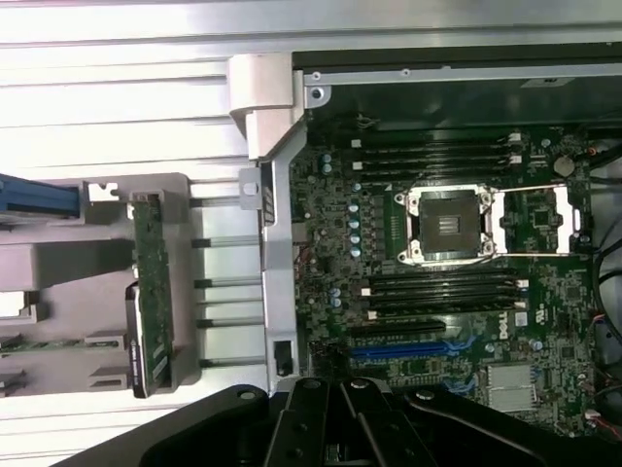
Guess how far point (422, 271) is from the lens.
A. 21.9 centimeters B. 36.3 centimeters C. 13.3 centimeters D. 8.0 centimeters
B
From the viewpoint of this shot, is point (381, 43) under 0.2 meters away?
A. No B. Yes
A
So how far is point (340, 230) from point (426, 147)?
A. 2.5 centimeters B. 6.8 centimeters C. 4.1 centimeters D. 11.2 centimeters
D
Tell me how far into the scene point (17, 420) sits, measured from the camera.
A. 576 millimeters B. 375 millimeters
B
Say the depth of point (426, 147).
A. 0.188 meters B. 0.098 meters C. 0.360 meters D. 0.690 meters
C
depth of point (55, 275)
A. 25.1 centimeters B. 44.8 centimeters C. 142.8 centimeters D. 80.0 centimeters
A
